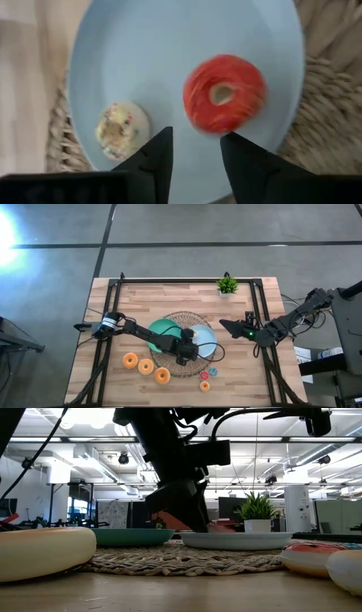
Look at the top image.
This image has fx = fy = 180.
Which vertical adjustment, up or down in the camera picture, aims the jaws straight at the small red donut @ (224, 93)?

up

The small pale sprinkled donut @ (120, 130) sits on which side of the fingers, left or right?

left

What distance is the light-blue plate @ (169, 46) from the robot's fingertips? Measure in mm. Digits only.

79

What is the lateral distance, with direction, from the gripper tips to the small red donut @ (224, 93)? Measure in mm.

right: 16

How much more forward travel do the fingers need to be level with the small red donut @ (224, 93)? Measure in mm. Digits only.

12

